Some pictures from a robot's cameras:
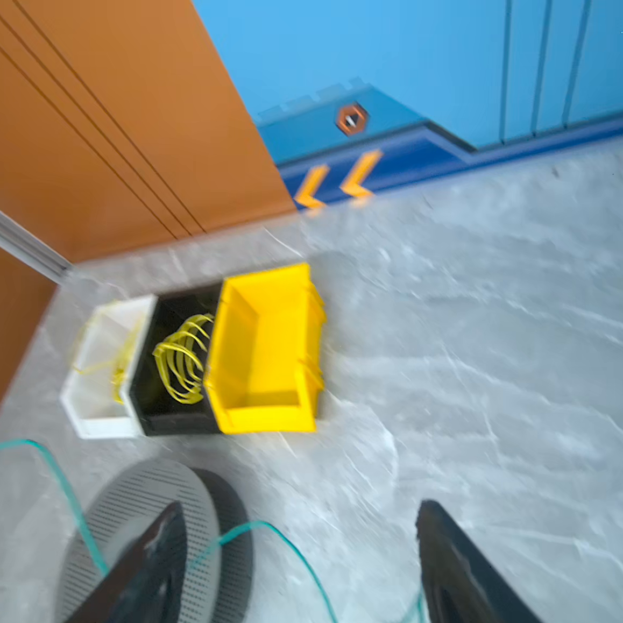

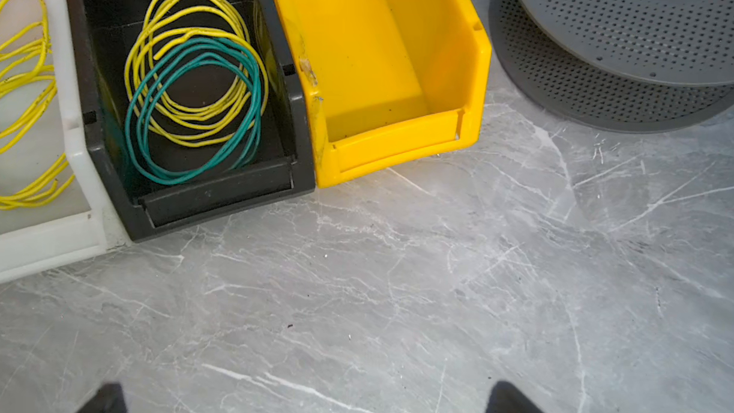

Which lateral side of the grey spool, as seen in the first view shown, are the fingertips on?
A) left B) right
B
